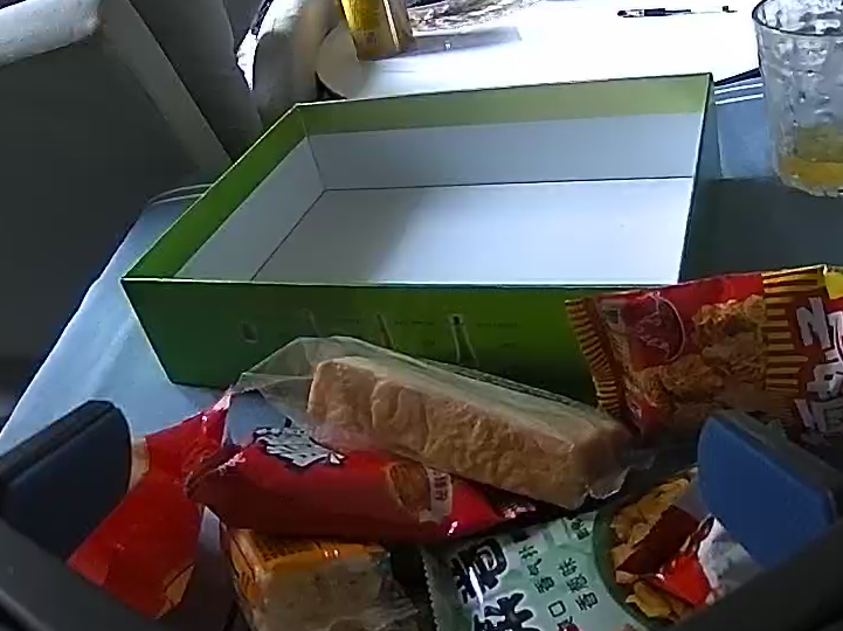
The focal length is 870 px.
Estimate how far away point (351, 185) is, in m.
0.591
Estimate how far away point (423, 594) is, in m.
0.258
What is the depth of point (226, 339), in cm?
42.0
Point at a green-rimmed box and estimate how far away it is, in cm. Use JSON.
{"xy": [441, 227], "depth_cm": 52.4}
